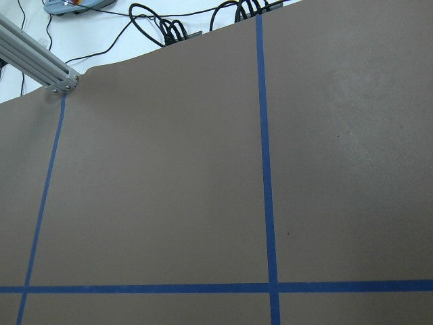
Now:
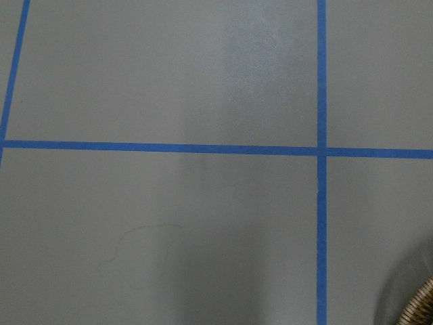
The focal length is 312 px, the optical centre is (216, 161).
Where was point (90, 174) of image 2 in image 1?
out of view
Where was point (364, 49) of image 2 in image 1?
out of view
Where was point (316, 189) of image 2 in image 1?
out of view
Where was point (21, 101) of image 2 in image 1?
[287, 233]
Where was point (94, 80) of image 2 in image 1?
[377, 198]
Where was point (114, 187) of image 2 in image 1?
out of view
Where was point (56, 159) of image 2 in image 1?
[356, 306]
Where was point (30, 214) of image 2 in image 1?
out of view
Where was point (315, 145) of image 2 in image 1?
out of view
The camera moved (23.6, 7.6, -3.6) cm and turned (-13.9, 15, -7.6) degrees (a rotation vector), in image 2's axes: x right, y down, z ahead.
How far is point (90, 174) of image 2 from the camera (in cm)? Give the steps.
Match in image 1: out of view, so can't triangulate
Depth by eye ≈ 38.1 cm
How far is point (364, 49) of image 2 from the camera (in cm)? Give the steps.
Match in image 1: out of view, so can't triangulate
Depth by eye ≈ 36.5 cm
